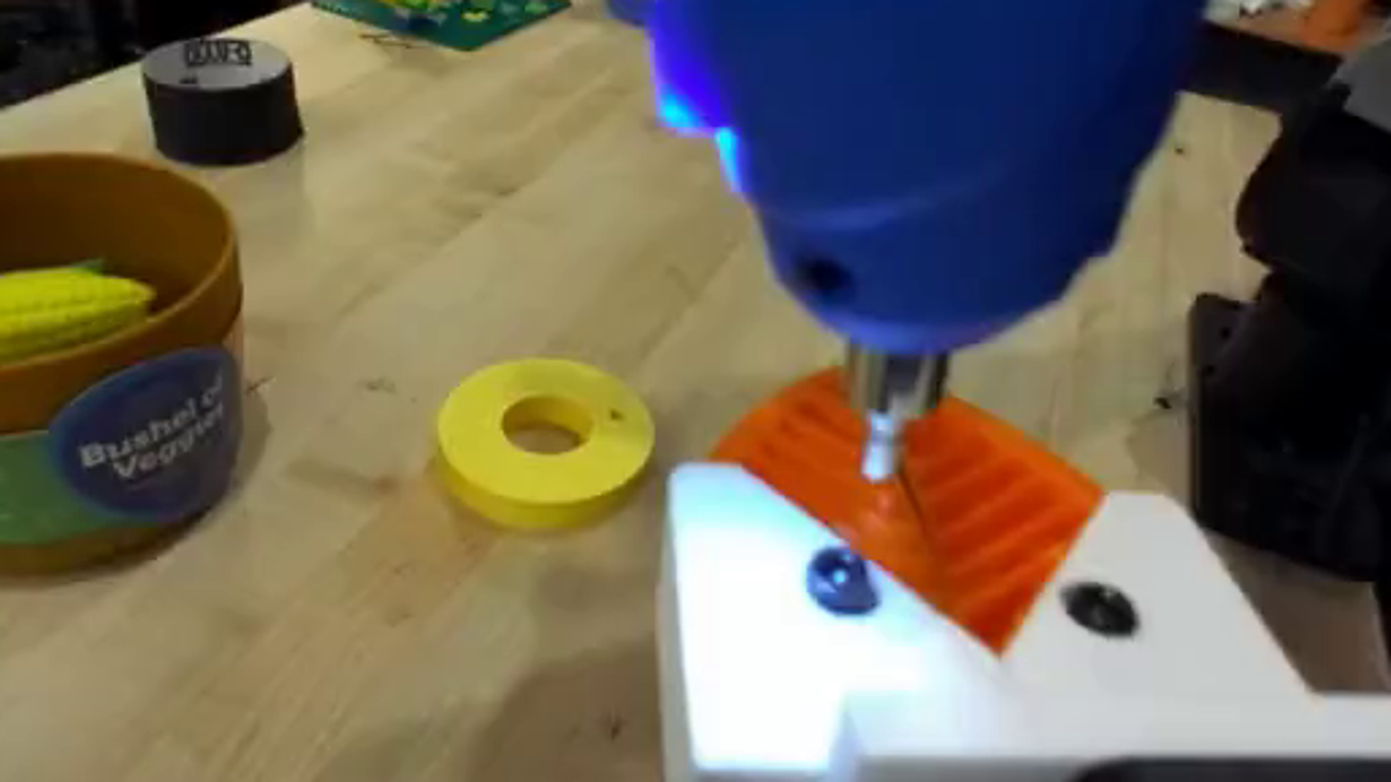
estimated width of the black tape roll: 0.082 m
the orange-brown bucket at (25, 426)–the yellow disc at (545, 439) distance: 0.192 m
nearer item, the yellow disc vs the black tape roll: the yellow disc
